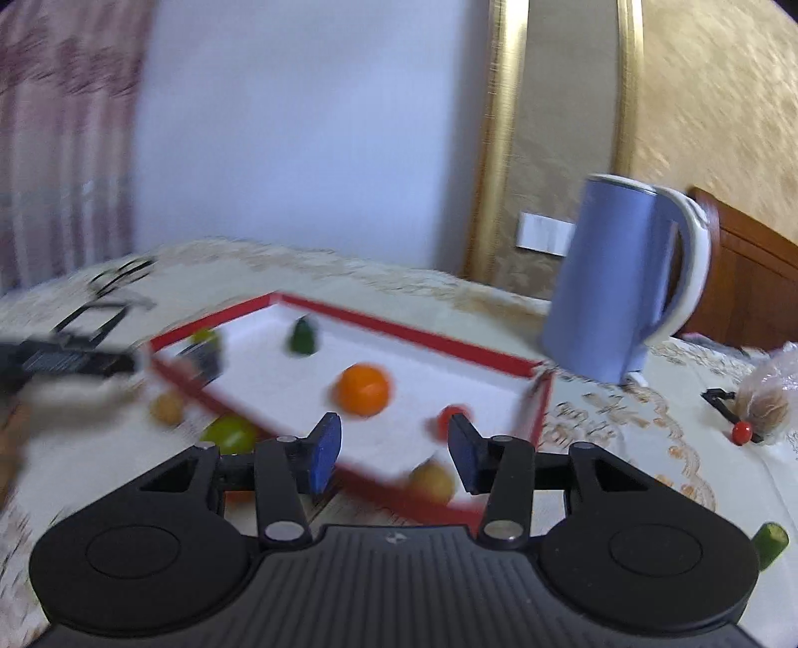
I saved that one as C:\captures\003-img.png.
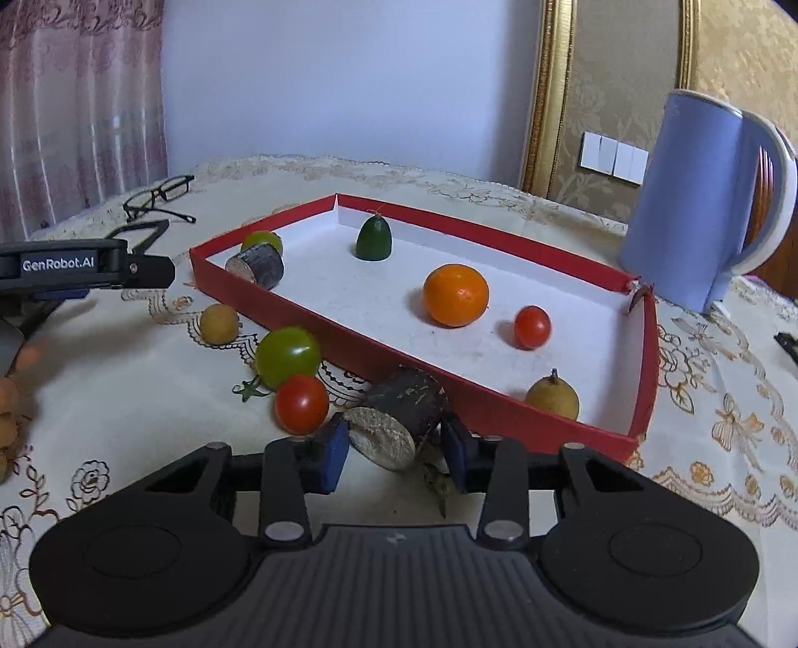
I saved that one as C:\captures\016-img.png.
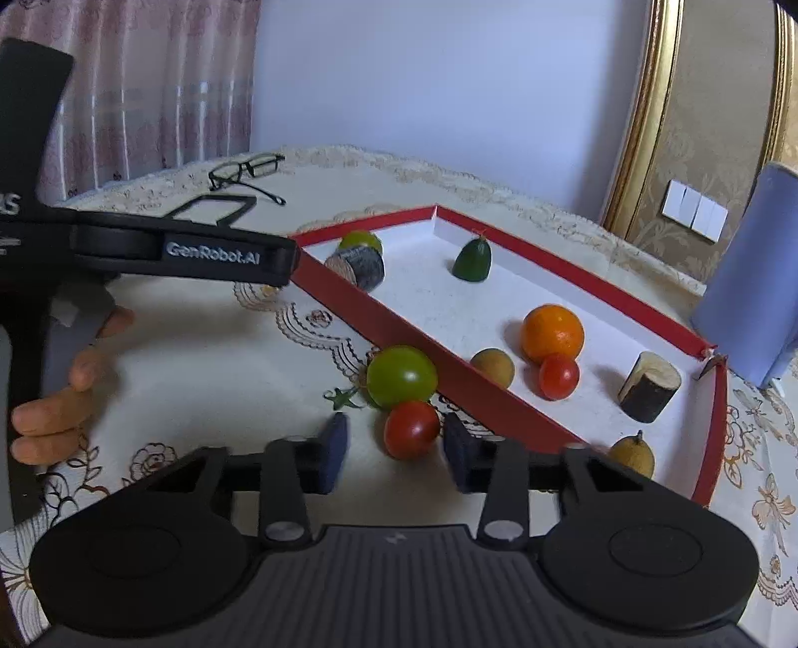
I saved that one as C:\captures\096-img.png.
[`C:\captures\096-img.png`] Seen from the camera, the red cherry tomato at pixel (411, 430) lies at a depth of 157 mm.
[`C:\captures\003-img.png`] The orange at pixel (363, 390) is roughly 44 mm across.
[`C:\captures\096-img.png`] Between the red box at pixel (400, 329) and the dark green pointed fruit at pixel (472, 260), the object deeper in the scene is the dark green pointed fruit.
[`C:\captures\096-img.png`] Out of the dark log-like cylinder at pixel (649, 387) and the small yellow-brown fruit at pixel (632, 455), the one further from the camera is the dark log-like cylinder.
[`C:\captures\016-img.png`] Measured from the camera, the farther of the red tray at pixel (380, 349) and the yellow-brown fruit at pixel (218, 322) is the yellow-brown fruit.
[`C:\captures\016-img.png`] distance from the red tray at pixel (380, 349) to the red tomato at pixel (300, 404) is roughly 44 mm
